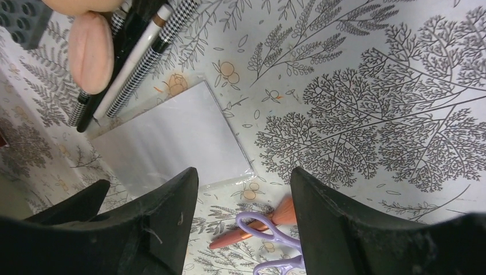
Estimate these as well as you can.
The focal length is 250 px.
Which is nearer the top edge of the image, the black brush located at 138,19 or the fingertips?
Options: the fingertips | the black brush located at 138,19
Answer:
the black brush located at 138,19
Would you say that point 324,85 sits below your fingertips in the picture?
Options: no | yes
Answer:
no
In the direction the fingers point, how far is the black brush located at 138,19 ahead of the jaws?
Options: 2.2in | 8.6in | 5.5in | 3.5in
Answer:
3.5in
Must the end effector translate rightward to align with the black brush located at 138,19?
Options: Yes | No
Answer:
No
